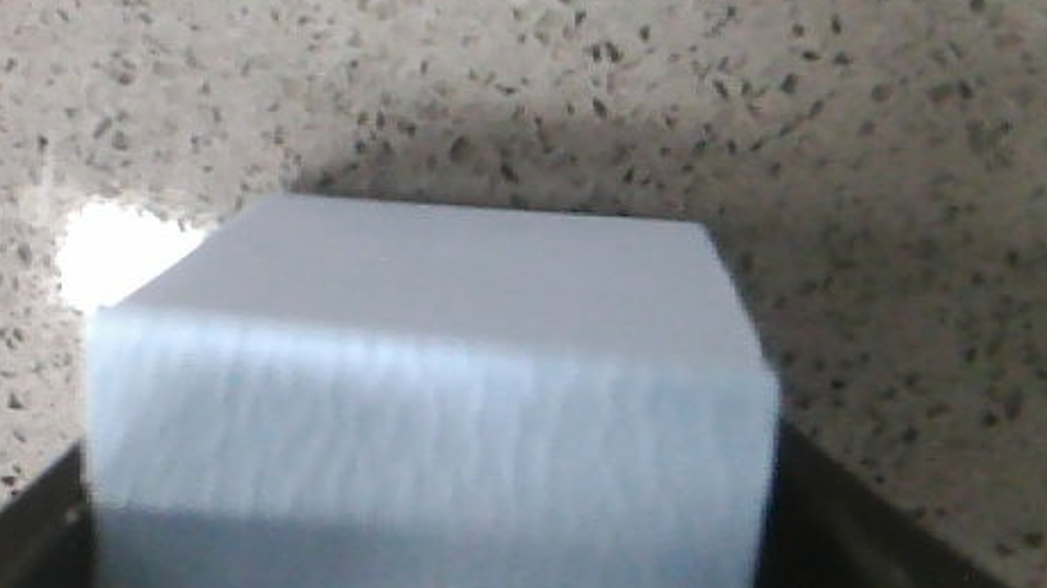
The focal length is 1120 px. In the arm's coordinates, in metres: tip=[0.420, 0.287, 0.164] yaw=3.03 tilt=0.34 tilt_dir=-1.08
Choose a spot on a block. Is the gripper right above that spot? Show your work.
Block: pixel (423, 452)
Spot straight below the gripper: (455, 502)
Error right in the picture ~ 0.001 m
Error up in the picture ~ 0.011 m
Picture right, in the arm's axes = (cos(yaw), sin(yaw)) = (cos(3.03), sin(3.03)) = (-0.994, 0.111)
Picture up, in the arm's axes = (-sin(yaw), cos(yaw)) = (-0.111, -0.994)
Move = error right * picture right + error up * picture up = 0.001 * (-0.994, 0.111) + 0.011 * (-0.111, -0.994) = (-0.002, -0.011) m
New position = tip + move = (0.420, 0.287) + (-0.002, -0.011) = (0.418, 0.276) m
Length of the move = sqrt((-0.002)**2 + (-0.011)**2) = 0.011 m
Lined up (within 0.02 m)? 0.011 < 0.02, so yes
